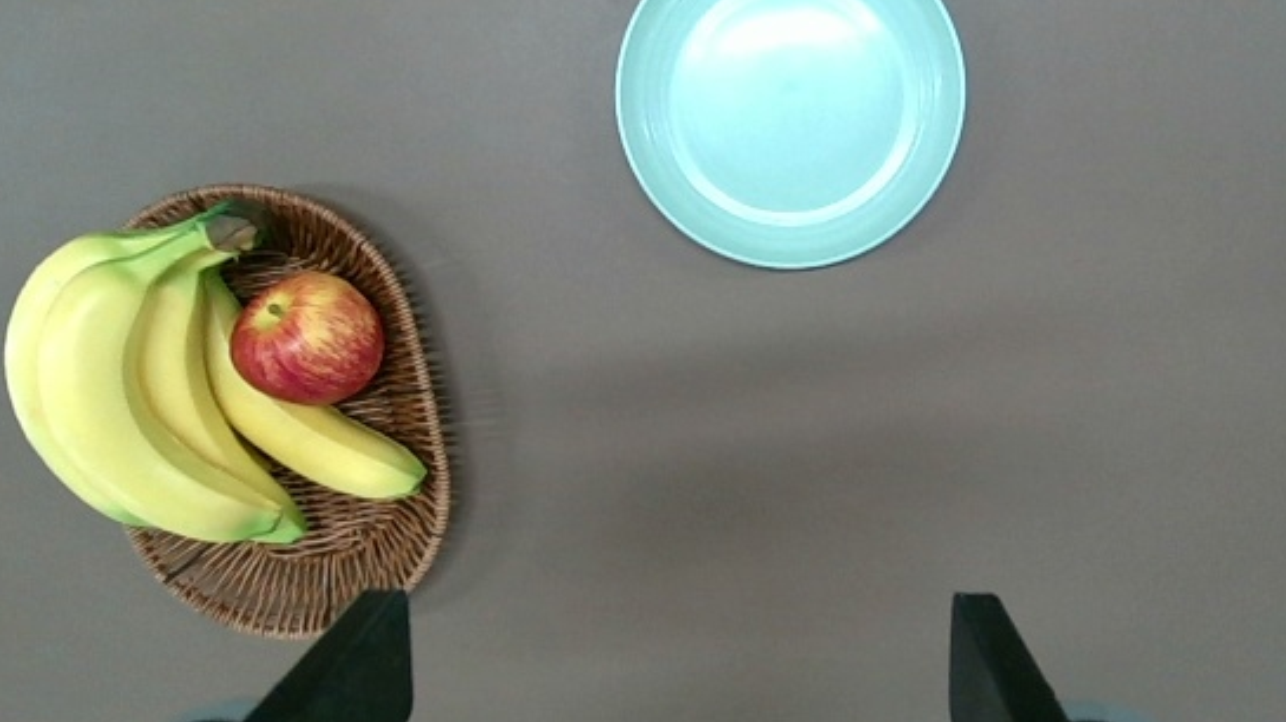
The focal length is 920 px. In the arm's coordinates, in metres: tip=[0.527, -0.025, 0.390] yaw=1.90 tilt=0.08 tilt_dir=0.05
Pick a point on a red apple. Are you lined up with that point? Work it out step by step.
Red apple: at (305, 340)
Spot straight below the gripper: (738, 266)
Error right in the picture ~ -0.230 m
Error up in the picture ~ -0.025 m
Picture right, in the arm's axes = (cos(yaw), sin(yaw)) = (cos(1.90), sin(1.90)) = (-0.323, 0.946)
Picture up, in the arm's axes = (-sin(yaw), cos(yaw)) = (-0.946, -0.323)
Move = error right * picture right + error up * picture up = -0.230 * (-0.323, 0.946) + (-0.025) * (-0.946, -0.323) = (0.098, -0.210) m
Target = tip + move = (0.527, -0.025) + (0.098, -0.210) = (0.625, -0.235) m
Distance to move = sqrt(0.098**2 + (-0.210)**2) = 0.232 m
Lined up (within 0.02 m)? 0.232 >= 0.02, so no
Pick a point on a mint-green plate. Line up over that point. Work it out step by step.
Mint-green plate: at (789, 57)
Spot straight below the gripper: (738, 266)
Error right in the picture ~ 0.032 m
Error up in the picture ~ 0.121 m
Picture right, in the arm's axes = (cos(yaw), sin(yaw)) = (cos(1.90), sin(1.90)) = (-0.323, 0.946)
Picture up, in the arm's axes = (-sin(yaw), cos(yaw)) = (-0.946, -0.323)
Move = error right * picture right + error up * picture up = 0.032 * (-0.323, 0.946) + 0.121 * (-0.946, -0.323) = (-0.125, -0.009) m
Target = tip + move = (0.527, -0.025) + (-0.125, -0.009) = (0.402, -0.034) m
Distance to move = sqrt((-0.125)**2 + (-0.009)**2) = 0.125 m
Lined up to begin with (within 0.02 m)? 0.125 >= 0.02, so no
